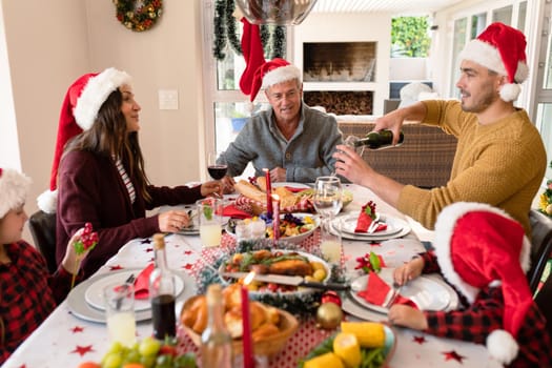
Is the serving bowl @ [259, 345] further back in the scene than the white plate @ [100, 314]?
No
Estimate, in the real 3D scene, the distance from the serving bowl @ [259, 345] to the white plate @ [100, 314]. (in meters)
0.44 m
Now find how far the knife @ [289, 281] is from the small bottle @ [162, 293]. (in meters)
0.29 m
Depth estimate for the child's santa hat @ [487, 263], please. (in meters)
1.59 m
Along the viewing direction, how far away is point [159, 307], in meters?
1.50 m
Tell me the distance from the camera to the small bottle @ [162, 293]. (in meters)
1.52 m
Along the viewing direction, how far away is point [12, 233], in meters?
1.88 m
